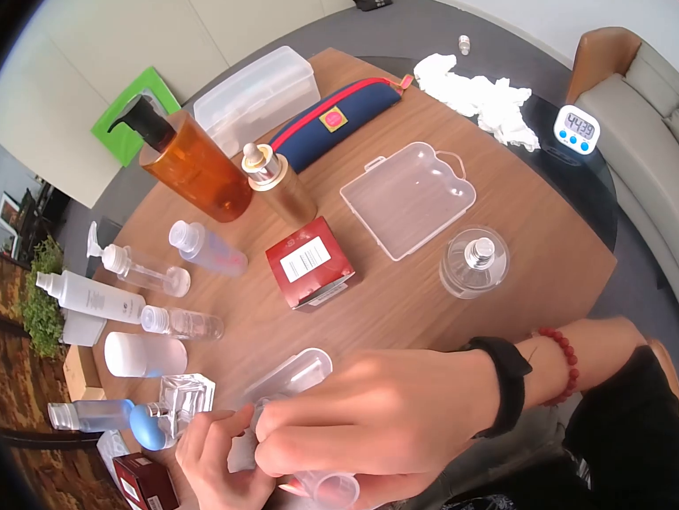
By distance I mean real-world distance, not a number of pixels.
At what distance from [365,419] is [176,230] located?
8.16 inches

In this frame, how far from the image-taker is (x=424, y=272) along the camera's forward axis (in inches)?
9.69

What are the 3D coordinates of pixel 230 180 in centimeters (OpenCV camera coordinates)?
(-12.8, -8.5, 29.1)

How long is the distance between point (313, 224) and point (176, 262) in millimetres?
224

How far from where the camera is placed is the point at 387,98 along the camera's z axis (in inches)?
12.11

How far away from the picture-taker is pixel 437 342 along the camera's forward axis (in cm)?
22.4

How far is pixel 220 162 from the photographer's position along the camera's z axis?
0.26 m

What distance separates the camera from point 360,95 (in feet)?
0.96

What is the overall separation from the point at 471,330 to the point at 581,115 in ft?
1.07

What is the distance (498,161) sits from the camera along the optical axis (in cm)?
25.8

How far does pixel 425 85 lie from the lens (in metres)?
0.31

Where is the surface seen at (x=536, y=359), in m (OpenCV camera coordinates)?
(0.130, 0.072, 0.137)

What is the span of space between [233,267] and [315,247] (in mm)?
127

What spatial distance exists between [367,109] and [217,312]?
0.30m

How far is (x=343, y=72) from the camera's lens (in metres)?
0.36

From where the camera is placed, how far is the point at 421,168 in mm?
273

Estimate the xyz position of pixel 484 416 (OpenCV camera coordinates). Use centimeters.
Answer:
(8.0, 9.3, 11.8)
